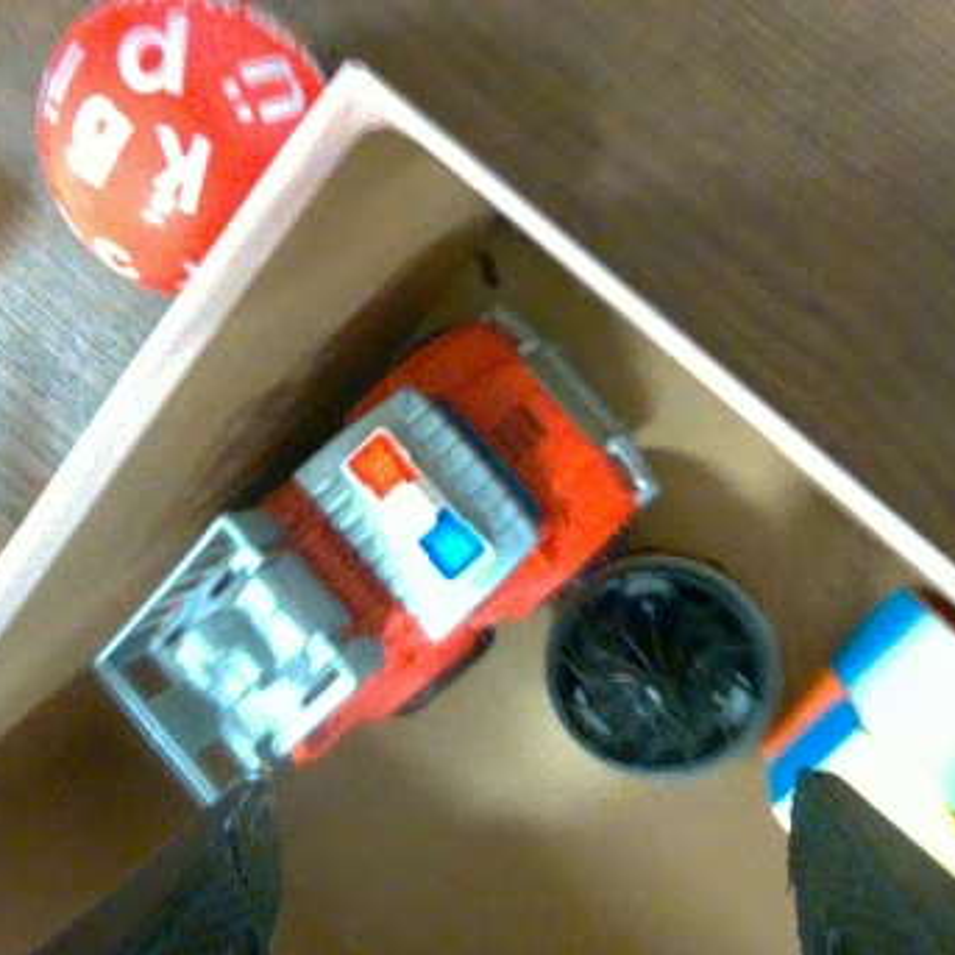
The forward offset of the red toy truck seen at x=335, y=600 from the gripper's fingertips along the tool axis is 7 cm.
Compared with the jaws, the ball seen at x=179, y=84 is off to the left.
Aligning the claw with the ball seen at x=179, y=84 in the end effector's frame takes 6 cm left and 7 cm up.
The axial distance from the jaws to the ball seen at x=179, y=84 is 12 cm.
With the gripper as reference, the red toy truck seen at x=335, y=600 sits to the left.
